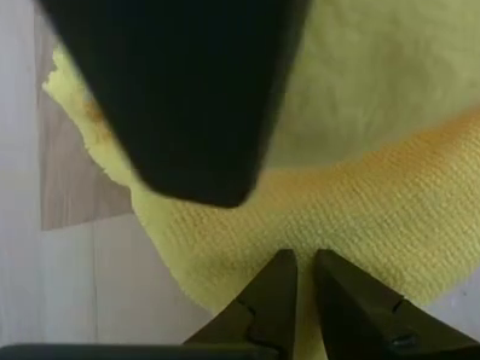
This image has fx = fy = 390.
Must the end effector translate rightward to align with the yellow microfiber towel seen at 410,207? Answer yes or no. yes
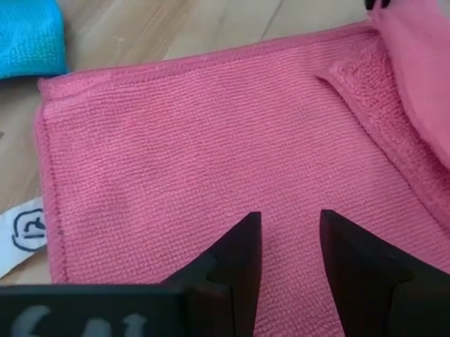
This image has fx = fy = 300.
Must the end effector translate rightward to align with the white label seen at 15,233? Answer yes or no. no
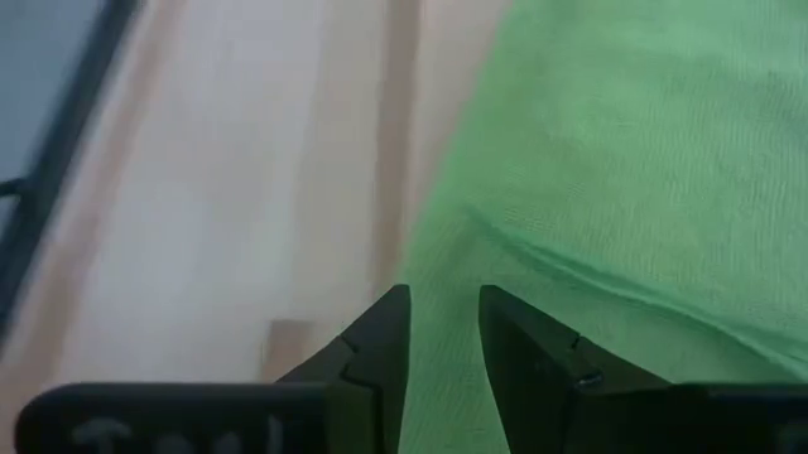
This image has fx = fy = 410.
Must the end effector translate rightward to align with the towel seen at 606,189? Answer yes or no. yes
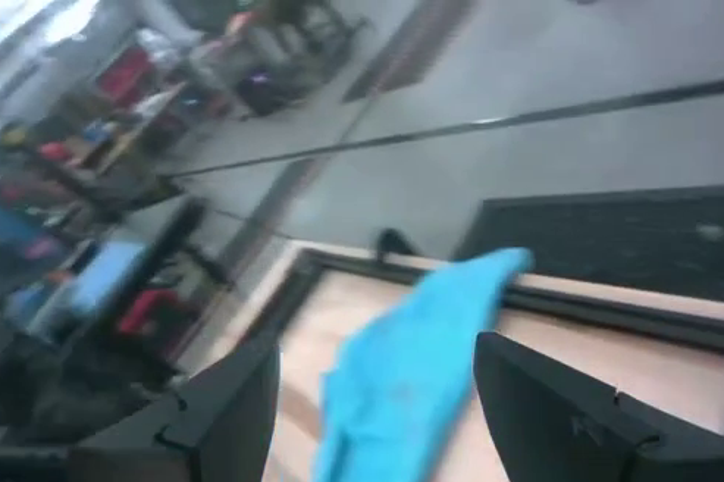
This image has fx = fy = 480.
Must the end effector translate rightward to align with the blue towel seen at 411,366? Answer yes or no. yes
